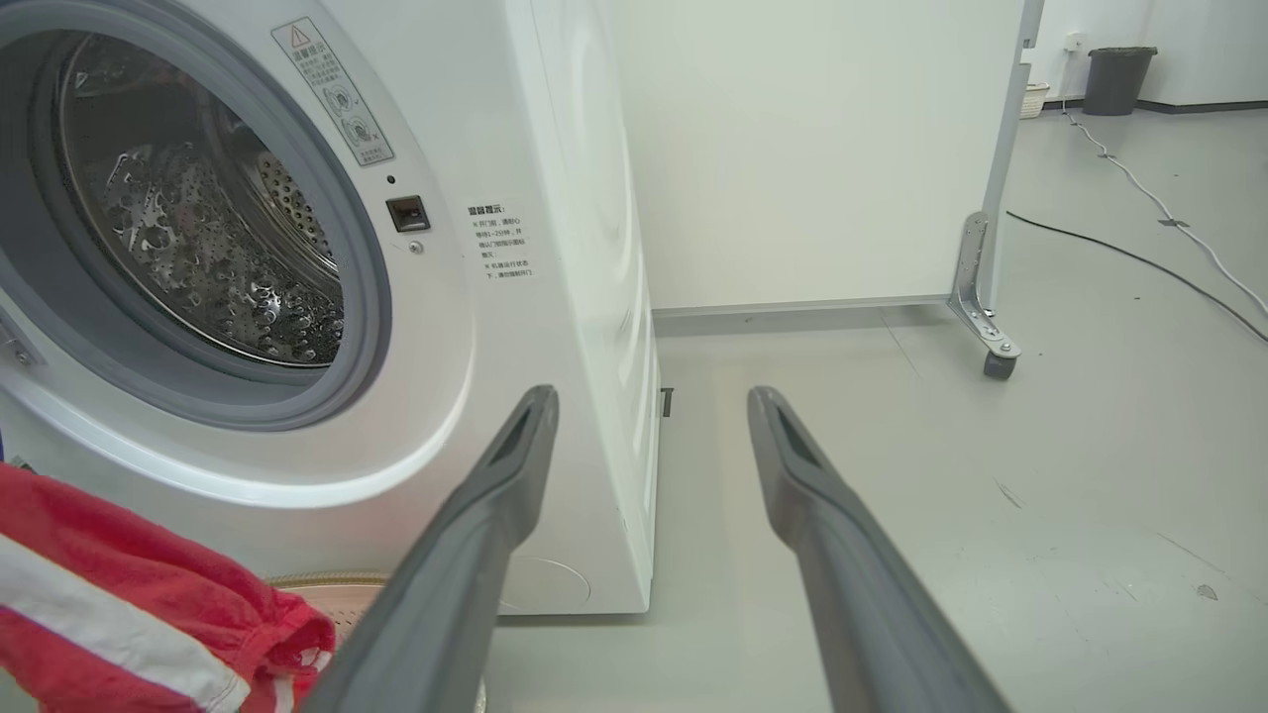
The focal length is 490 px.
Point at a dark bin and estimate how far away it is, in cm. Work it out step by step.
Pixel: (1120, 62)
Endpoints: (1089, 77), (1142, 83)
Apparent span = sqrt((1142 - 1089)^2 + (83 - 77)^2) = 53 px
Real span: about 22.6 cm
Depth = focal length * real span / apparent span = 490 * 22.6 / 53 = 208.9 cm
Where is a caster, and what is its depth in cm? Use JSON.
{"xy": [997, 367], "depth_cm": 76.6}
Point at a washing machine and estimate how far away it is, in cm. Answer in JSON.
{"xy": [337, 137], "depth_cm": 26.6}
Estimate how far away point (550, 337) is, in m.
0.310
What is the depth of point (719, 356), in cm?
93.3
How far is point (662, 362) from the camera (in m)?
0.935
